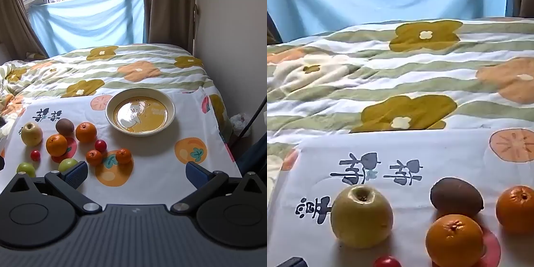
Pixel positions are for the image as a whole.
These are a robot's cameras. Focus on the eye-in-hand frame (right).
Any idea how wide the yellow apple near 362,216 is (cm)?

It's about 7.1 cm across.

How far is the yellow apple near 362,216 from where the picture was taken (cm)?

I'd estimate 38.6 cm.

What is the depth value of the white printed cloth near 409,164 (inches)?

The depth is 20.4 in.

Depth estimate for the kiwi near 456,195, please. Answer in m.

The camera is 0.424 m from the kiwi near 456,195.

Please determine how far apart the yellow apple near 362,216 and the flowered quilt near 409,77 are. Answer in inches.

About 31.0 in.

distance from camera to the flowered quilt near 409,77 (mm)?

1087 mm, roughly.

